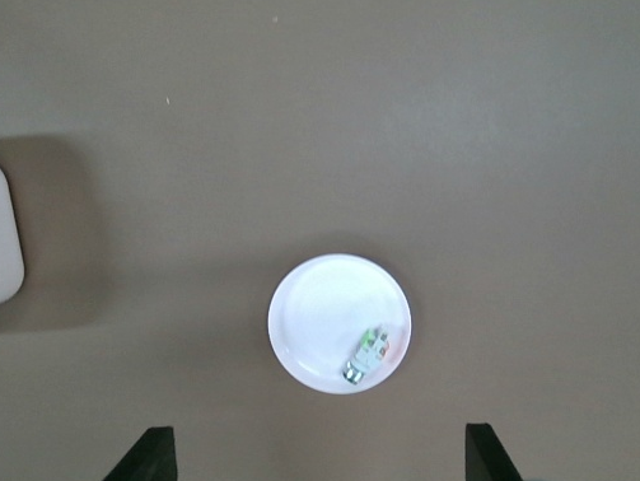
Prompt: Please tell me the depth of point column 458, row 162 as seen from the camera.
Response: It's 24.0 inches away.

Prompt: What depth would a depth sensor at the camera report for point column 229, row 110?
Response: About 24.9 inches.

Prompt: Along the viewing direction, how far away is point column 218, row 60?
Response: Around 24.6 inches.

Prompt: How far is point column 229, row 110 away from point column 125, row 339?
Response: 13.4 inches

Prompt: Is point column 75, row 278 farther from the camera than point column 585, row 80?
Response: Yes.

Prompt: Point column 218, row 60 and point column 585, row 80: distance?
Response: approx 17.8 inches

